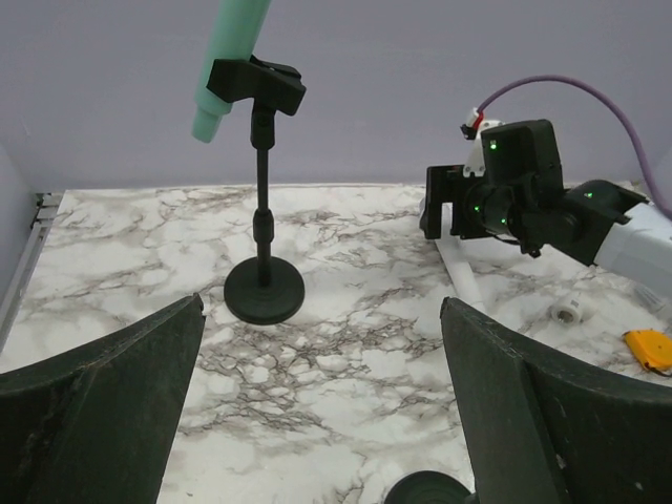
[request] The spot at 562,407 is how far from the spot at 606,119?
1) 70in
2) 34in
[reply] 2
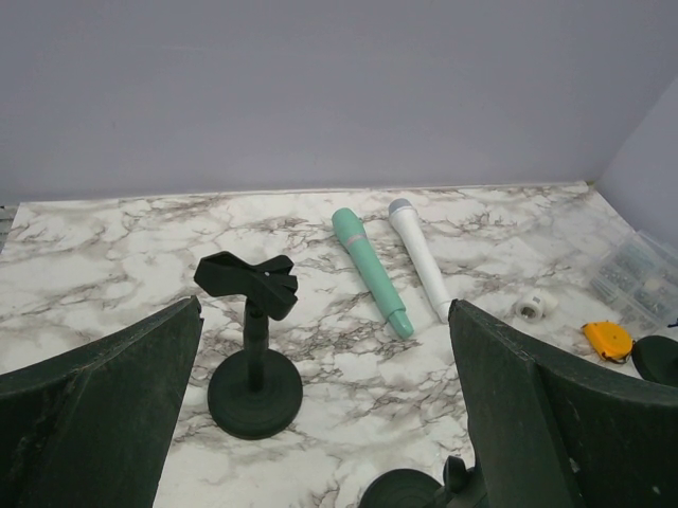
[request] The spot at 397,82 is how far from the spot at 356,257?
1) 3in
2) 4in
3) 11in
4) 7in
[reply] 3
